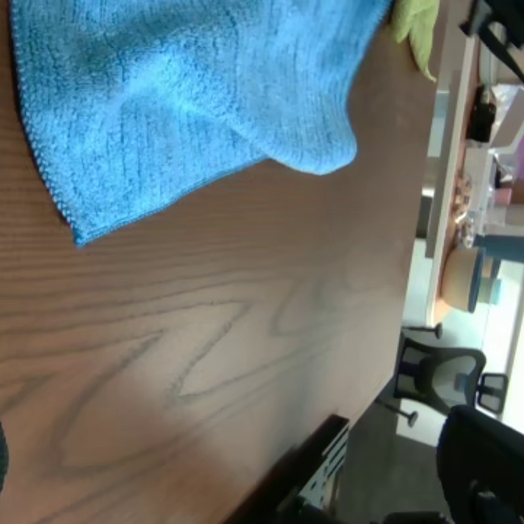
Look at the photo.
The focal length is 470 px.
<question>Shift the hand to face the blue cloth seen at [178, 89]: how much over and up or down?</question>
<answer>left 0.018 m / up 0.045 m</answer>
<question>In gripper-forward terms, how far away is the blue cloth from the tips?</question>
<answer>around 0.195 m</answer>
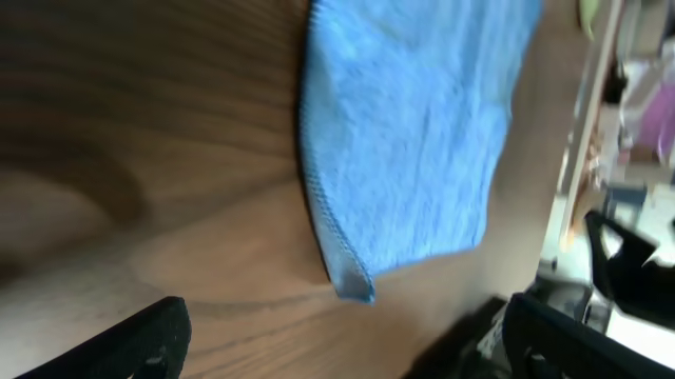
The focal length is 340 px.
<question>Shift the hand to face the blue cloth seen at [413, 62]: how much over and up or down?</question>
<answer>right 0.048 m / up 0.049 m</answer>
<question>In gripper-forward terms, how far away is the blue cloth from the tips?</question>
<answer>around 0.165 m</answer>
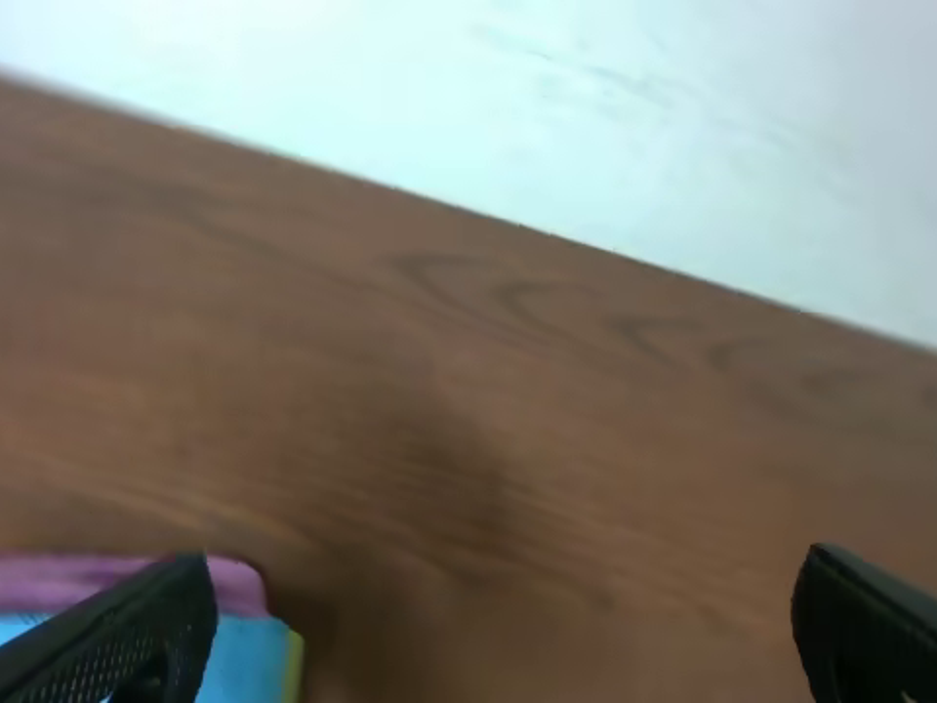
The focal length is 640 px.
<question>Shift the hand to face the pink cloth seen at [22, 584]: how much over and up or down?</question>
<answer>left 0.215 m / down 0.150 m</answer>
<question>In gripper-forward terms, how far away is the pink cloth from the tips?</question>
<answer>around 0.140 m</answer>
